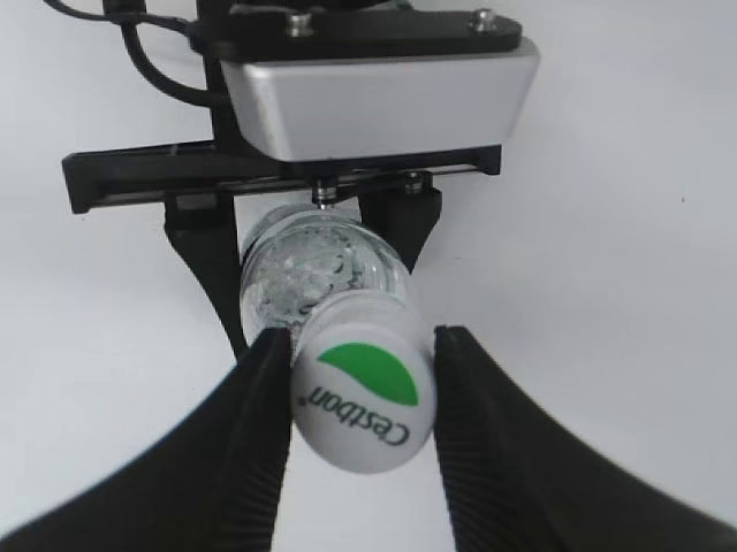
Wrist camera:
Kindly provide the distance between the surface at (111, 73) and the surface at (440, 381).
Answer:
23.7 cm.
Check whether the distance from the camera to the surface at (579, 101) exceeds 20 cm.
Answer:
Yes.
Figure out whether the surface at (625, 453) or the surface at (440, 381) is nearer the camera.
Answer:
The surface at (440, 381).
